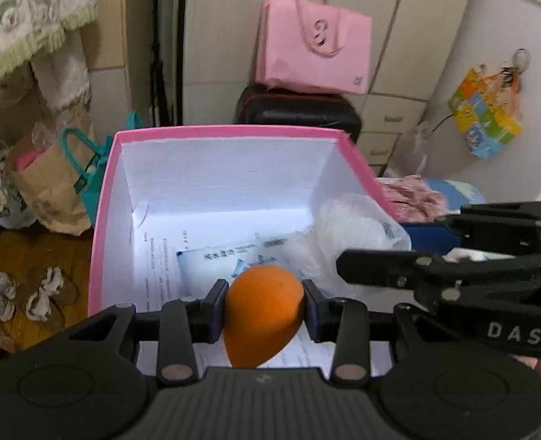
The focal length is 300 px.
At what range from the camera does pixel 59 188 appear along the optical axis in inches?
27.16

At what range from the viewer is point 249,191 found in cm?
30.2

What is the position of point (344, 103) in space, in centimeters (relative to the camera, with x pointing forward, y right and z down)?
(83.8, 22.9, -35.3)

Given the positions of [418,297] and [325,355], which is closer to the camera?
[418,297]

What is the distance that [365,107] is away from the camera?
1.069m

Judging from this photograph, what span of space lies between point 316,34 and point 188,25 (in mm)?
358

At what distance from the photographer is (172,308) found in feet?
0.319

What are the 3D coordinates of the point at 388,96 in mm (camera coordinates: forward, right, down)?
(1047, 475, -490)

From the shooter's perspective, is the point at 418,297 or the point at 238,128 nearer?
the point at 418,297

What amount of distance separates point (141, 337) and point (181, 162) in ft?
0.641

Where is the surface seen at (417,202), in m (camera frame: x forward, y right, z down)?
(0.334, 0.181, -0.022)

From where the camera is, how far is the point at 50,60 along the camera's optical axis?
1.956 ft

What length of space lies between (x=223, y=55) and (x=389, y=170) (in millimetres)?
958

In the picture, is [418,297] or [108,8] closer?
[418,297]

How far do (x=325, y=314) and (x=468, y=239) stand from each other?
111 mm

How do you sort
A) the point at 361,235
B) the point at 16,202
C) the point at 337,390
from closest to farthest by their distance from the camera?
the point at 337,390 < the point at 361,235 < the point at 16,202

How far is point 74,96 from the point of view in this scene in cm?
74.2

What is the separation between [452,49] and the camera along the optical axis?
0.911 meters

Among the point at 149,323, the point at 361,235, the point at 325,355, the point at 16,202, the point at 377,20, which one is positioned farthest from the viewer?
the point at 377,20

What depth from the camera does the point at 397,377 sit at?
2.24 inches

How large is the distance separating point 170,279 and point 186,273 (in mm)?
18

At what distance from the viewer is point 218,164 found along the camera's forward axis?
10.53 inches

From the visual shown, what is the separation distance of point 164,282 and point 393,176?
1.318 m
